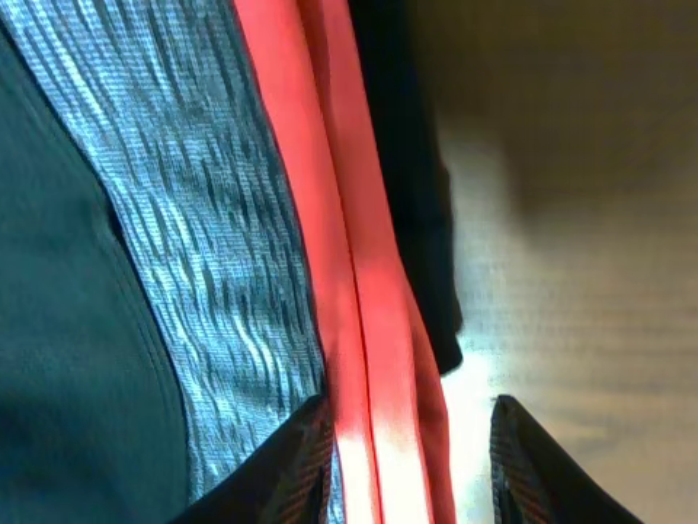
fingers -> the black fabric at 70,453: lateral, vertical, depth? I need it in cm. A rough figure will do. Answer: Left 11 centimeters; down 5 centimeters; forward 4 centimeters
